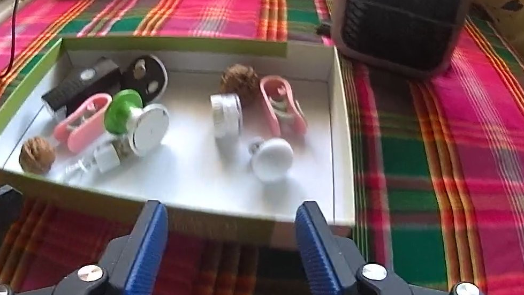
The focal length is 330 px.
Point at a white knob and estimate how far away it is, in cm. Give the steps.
Location: (273, 154)
Opposite edges: (269, 139), (275, 181)
Size in pixels = √((275 - 269)² + (181 - 139)²) = 42 px
Actual size ≈ 2.5 cm
Depth = focal length × actual size / size in pixels = 330 × 2.5 / 42 = 19.6 cm
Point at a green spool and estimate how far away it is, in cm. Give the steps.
Location: (128, 99)
Opposite edges: (109, 132), (135, 90)
Size in pixels = √((135 - 109)² + (132 - 90)²) = 49 px
Actual size ≈ 3.3 cm
Depth = focal length × actual size / size in pixels = 330 × 3.3 / 49 = 22.2 cm
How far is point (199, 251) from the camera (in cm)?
16.8
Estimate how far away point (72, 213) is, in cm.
18.5
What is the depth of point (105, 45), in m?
0.268
